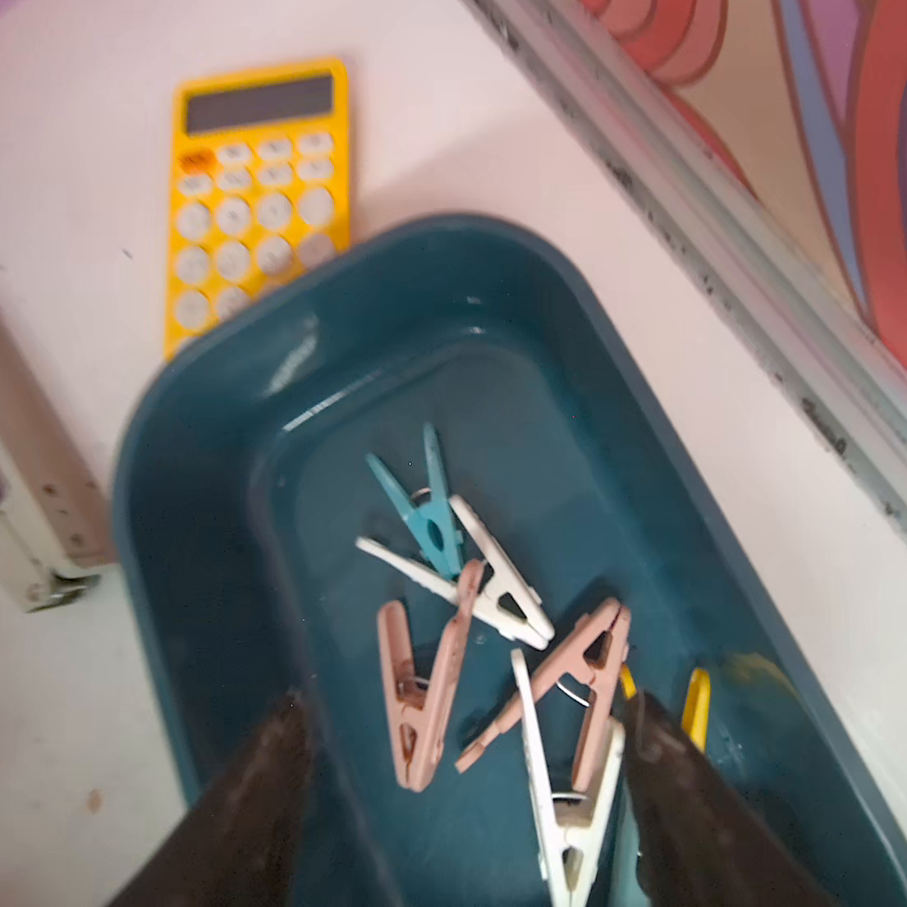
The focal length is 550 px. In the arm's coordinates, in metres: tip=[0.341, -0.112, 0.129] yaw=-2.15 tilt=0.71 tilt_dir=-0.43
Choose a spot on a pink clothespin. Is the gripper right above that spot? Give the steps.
Pink clothespin: at (418, 707)
Going straight down, the gripper lands at: (503, 637)
Error right in the image ≈ -0.030 m
Error up in the image ≈ -0.021 m
Image right, in the arm's axes = (cos(yaw), sin(yaw)) = (cos(-2.15), sin(-2.15)) = (-0.547, -0.837)
Image up, in the arm's axes = (-sin(yaw), cos(yaw)) = (0.837, -0.547)
Move = error right × image right + error up × image up = -0.030 × (-0.547, -0.837) + (-0.021) × (0.837, -0.547) = (-0.001, 0.037) m
New position = tip + move = (0.341, -0.112) + (-0.001, 0.037) = (0.340, -0.075) m
Distance to move = √((-0.001)² + 0.037²) = 0.037 m
Lined up (within 0.02 m)? 0.037 ≥ 0.02, so no
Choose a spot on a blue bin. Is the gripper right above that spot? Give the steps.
Blue bin: at (451, 327)
Going straight down, the gripper lands at: (503, 637)
Error right in the image ≈ -0.021 m
Error up in the image ≈ 0.114 m
Image right, in the arm's axes = (cos(yaw), sin(yaw)) = (cos(-2.15), sin(-2.15)) = (-0.547, -0.837)
Image up, in the arm's axes = (-sin(yaw), cos(yaw)) = (0.837, -0.547)
Move = error right × image right + error up × image up = -0.021 × (-0.547, -0.837) + 0.114 × (0.837, -0.547) = (0.107, -0.045) m
New position = tip + move = (0.341, -0.112) + (0.107, -0.045) = (0.448, -0.157) m
Distance to move = √(0.107² + (-0.045)²) = 0.116 m
Lined up (within 0.02 m)? 0.116 ≥ 0.02, so no
